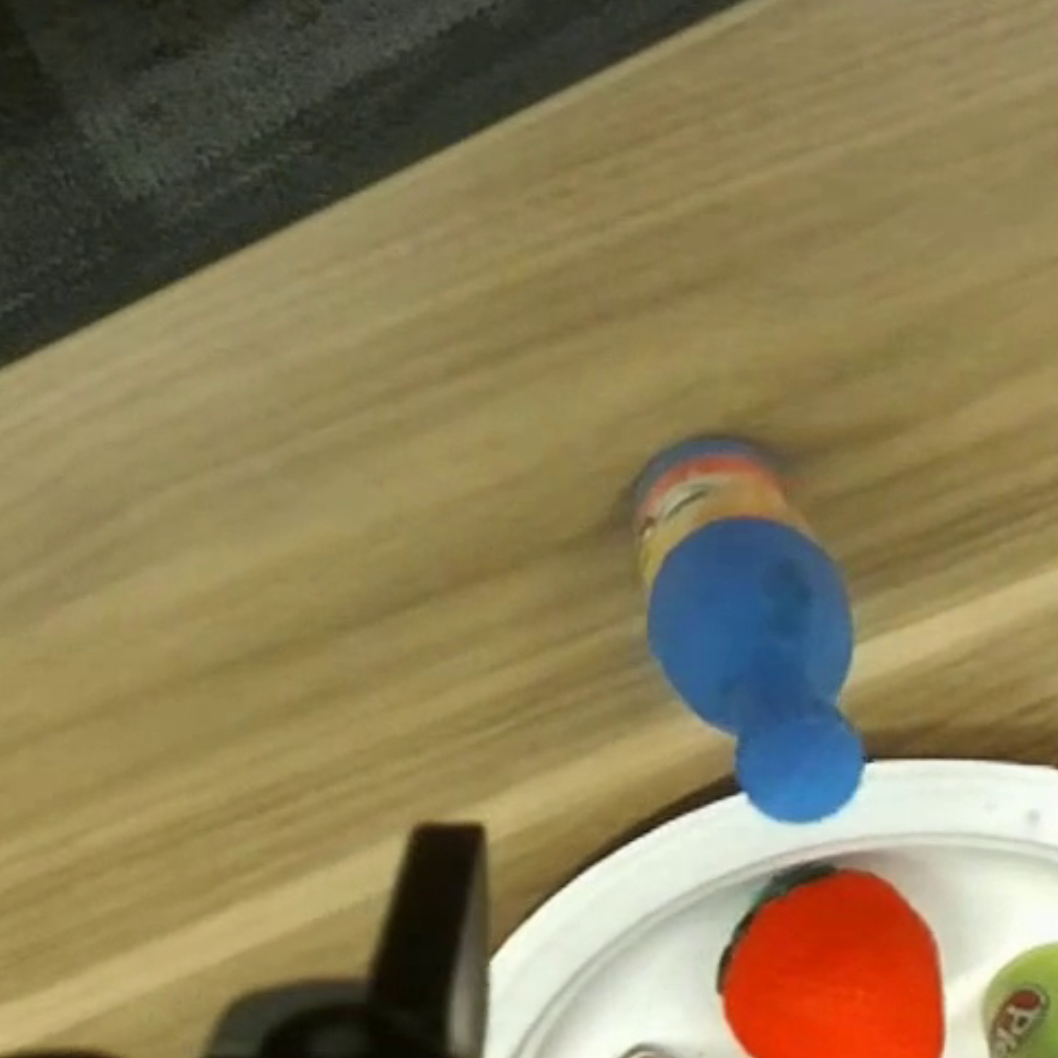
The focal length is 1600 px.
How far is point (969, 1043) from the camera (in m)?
0.370
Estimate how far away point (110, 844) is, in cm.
33.9
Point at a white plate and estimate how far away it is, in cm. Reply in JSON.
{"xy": [1024, 851], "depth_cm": 33.2}
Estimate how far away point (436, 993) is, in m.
0.125
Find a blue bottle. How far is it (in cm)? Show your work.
Location: (753, 626)
Edge pixels: (649, 643), (849, 618)
Size in pixels = sqrt((849 - 649)**2 + (643 - 618)**2) = 202 px
Actual size ~ 3.1 cm
Depth = focal length * actual size / size in pixels = 1600 * 3.1 / 202 = 24.6 cm
